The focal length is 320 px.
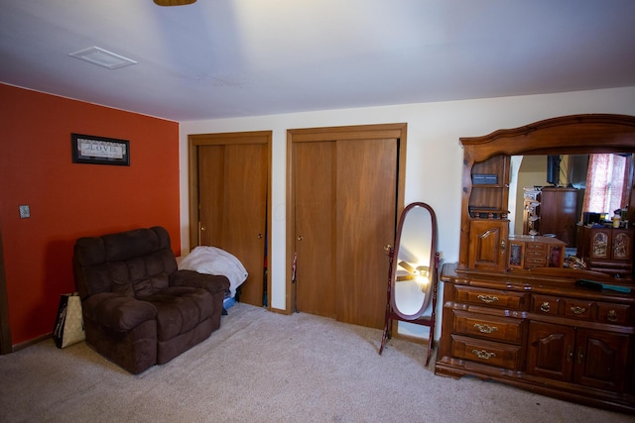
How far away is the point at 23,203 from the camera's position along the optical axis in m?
2.76

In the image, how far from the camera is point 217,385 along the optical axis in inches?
94.5

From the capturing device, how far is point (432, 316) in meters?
2.85

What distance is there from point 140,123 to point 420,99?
9.91ft

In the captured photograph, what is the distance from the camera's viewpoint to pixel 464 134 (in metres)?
2.82

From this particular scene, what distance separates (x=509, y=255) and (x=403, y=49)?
183 centimetres

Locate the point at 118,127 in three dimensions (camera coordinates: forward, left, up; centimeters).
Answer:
(344, 212, 90)

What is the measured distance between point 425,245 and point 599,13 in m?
2.03

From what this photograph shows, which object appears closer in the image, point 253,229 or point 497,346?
point 497,346

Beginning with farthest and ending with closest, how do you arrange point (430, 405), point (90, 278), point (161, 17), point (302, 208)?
point (302, 208) > point (90, 278) > point (430, 405) > point (161, 17)

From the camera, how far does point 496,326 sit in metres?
2.41

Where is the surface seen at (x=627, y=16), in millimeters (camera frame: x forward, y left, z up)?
(1349, -1294, 816)

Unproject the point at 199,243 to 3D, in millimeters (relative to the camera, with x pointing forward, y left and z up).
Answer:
(4277, 1556, -420)

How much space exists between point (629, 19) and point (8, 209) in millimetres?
4171

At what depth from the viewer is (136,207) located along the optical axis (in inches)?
145

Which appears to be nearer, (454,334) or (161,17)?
(161,17)

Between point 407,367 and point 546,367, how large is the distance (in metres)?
0.98

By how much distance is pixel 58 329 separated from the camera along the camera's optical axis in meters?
2.84

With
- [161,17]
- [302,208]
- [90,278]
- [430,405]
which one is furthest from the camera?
[302,208]

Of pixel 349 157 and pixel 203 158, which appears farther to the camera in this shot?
pixel 203 158

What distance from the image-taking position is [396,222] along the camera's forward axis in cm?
319

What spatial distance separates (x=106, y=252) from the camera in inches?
115

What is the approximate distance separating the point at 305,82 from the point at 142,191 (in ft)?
8.19
